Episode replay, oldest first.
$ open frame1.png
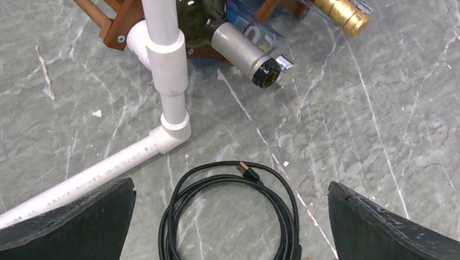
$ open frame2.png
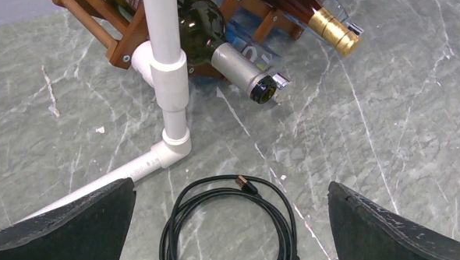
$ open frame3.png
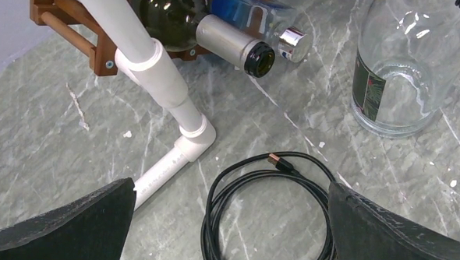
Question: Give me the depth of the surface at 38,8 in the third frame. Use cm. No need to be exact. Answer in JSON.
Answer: {"result_cm": 36}

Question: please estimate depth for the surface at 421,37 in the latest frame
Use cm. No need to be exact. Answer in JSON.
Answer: {"result_cm": 26}

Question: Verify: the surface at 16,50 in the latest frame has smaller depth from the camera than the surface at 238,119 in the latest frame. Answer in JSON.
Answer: {"result": false}

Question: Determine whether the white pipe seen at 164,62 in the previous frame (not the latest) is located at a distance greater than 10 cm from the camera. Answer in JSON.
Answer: {"result": true}

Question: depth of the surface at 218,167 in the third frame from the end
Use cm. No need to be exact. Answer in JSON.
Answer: {"result_cm": 43}

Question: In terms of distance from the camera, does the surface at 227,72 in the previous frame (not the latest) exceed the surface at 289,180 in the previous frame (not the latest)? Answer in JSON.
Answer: {"result": false}

